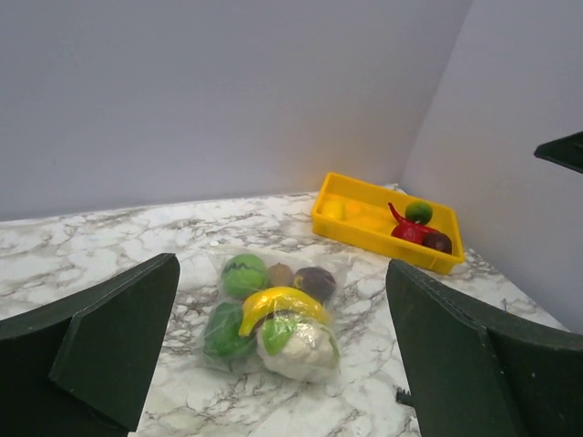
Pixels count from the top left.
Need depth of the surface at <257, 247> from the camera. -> Roughly 809 millimeters
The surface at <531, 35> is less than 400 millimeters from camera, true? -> No
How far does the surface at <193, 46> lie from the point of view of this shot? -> Roughly 697 millimeters
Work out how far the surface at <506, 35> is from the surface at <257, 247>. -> Roughly 787 millimeters
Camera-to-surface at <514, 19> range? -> Roughly 835 millimeters
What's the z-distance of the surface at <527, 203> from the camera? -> Roughly 861 millimeters
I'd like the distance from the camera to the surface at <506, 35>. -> Roughly 857 millimeters
